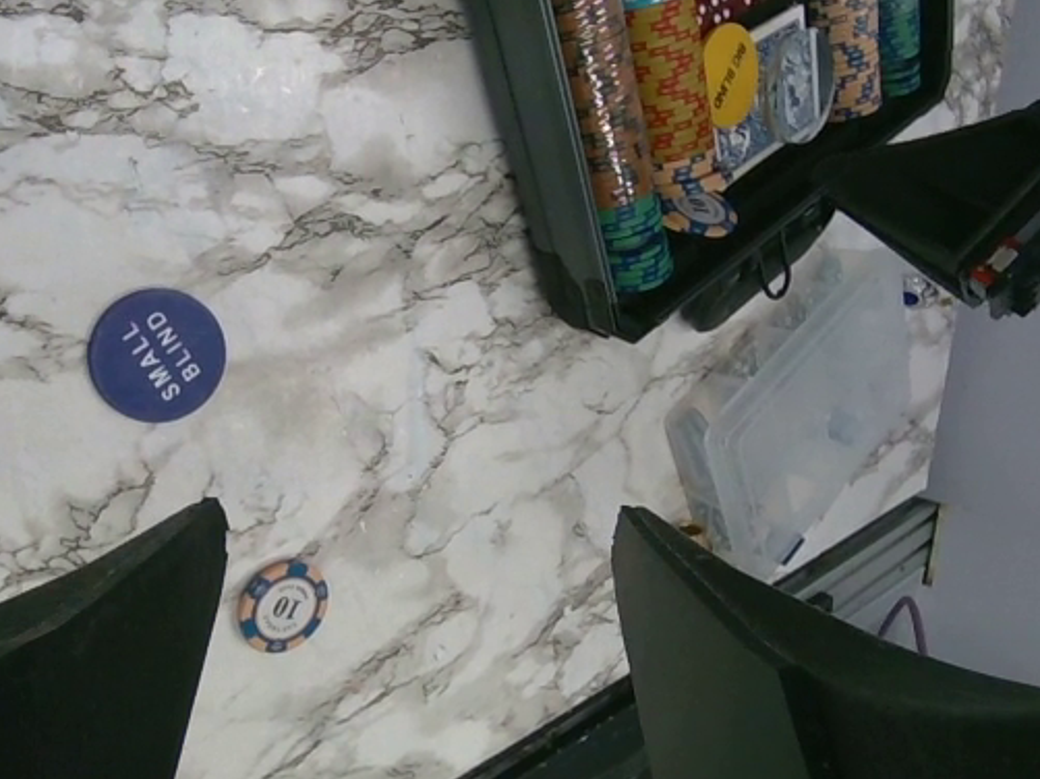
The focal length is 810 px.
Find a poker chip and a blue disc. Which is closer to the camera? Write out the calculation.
Poker chip: pixel (284, 599), depth ~ 34.0 cm
Blue disc: pixel (154, 342), depth ~ 28.2 cm
Compare the depths: 28.2 < 34.0
Closer to the camera: blue disc
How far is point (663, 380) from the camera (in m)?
0.474
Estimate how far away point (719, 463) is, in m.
0.465
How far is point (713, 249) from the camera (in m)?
0.402
